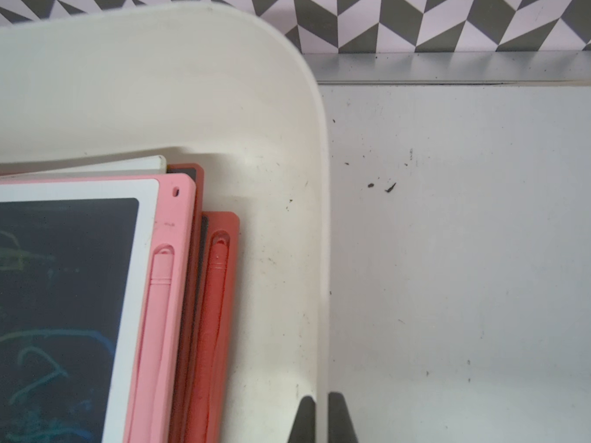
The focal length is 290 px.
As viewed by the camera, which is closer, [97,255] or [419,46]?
[97,255]

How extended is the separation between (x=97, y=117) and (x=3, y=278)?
0.258ft

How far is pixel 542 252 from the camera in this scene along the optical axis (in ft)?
0.510

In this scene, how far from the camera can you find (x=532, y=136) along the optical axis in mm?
180

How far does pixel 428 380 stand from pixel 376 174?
0.107m

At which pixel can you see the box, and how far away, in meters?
(249, 87), 0.118 meters

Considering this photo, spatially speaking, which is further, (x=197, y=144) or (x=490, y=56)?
(x=490, y=56)

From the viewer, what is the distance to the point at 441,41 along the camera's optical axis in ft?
0.646

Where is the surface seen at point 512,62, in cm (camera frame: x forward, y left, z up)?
(19.7, -14.0, 9.5)

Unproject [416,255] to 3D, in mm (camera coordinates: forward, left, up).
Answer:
(160, -66, -18)

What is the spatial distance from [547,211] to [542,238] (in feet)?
0.053

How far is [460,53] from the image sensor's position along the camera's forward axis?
0.201 m

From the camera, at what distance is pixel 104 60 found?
11.4 centimetres

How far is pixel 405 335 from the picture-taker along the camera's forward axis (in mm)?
147

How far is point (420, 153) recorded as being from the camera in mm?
182

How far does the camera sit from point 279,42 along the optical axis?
90 millimetres

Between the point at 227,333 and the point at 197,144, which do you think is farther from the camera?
the point at 197,144

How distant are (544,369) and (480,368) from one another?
0.097ft
